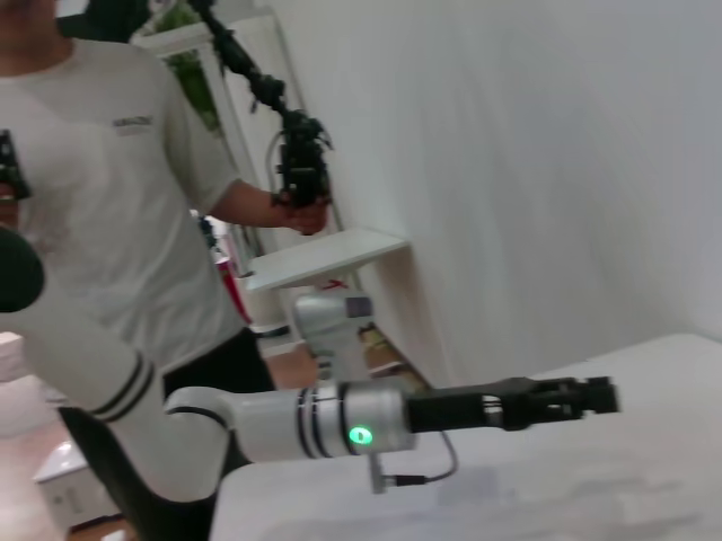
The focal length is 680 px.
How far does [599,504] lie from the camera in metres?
0.554

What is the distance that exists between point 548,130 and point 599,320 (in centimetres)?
30.2

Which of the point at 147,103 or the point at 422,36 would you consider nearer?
the point at 147,103

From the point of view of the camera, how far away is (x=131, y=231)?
102.6cm

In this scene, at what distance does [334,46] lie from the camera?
90.07 inches

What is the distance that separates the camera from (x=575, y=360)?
1182 mm

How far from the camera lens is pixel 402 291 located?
2.467 metres

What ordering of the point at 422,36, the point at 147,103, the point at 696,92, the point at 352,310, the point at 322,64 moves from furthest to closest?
the point at 322,64 → the point at 422,36 → the point at 147,103 → the point at 696,92 → the point at 352,310

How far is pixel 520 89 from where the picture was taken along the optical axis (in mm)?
1089

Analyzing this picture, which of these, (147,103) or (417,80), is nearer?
(147,103)

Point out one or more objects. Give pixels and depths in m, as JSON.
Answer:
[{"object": "white T-shirt", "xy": [102, 193], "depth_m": 0.997}]

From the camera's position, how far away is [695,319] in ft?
2.724

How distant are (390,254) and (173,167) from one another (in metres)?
1.365

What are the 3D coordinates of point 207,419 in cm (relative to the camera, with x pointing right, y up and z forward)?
(-12.5, -11.4, 53.1)

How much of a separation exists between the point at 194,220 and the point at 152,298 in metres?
0.148

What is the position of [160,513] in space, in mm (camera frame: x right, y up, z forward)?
(-301, -350, 1000)

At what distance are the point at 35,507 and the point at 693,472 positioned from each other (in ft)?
7.661

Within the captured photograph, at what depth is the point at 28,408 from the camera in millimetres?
3150
